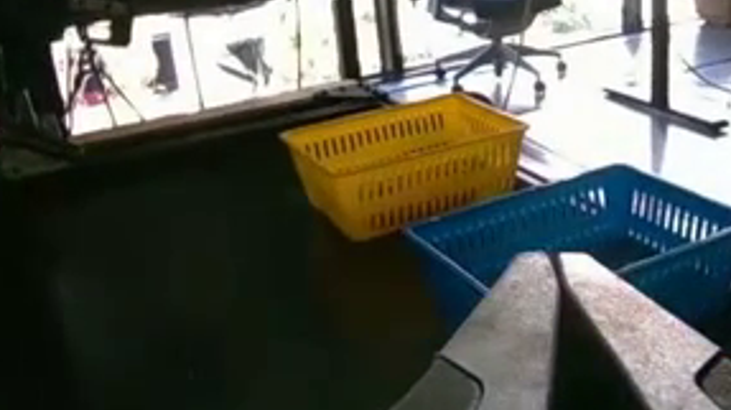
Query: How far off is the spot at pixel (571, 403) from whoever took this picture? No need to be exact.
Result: 0.09 m
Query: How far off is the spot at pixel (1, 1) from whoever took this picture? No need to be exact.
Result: 0.53 m
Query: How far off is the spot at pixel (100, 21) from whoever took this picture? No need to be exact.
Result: 0.64 m
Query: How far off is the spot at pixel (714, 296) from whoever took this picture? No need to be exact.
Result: 0.41 m
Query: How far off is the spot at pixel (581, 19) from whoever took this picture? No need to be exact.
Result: 4.50 m
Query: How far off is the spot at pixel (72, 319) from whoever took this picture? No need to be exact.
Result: 0.52 m
